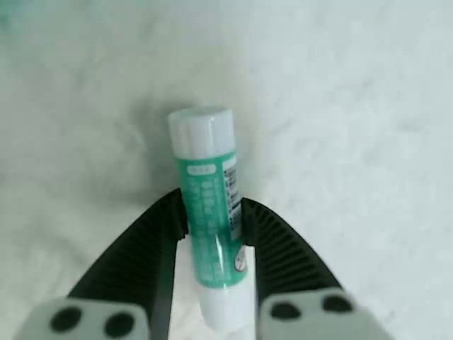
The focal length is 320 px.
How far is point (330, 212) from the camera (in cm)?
15.6
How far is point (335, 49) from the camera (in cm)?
14.2
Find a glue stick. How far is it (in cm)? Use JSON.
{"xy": [202, 131], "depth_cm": 11.5}
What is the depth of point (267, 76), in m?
0.138
